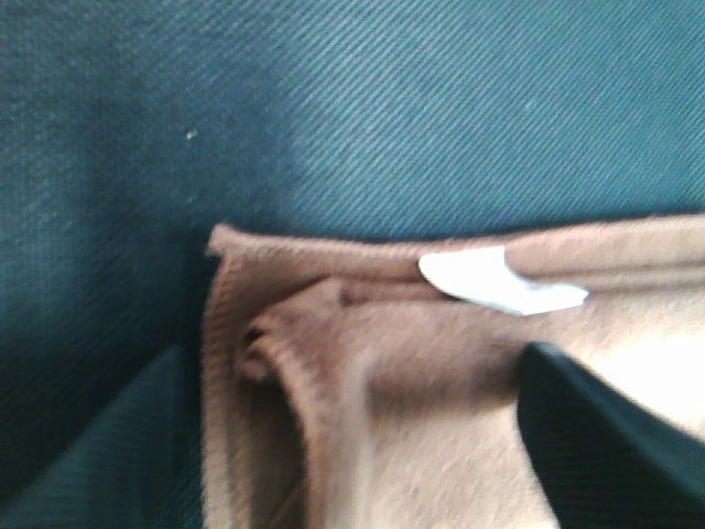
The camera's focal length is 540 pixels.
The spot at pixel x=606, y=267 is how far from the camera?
0.138 meters

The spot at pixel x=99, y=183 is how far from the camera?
0.103 meters

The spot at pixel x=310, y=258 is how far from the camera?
0.123 meters

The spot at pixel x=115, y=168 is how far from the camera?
0.104 meters

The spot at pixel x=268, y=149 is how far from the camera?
0.114 meters

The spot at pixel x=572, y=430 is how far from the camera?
0.093 meters

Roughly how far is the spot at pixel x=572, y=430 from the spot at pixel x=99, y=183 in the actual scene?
0.095 meters

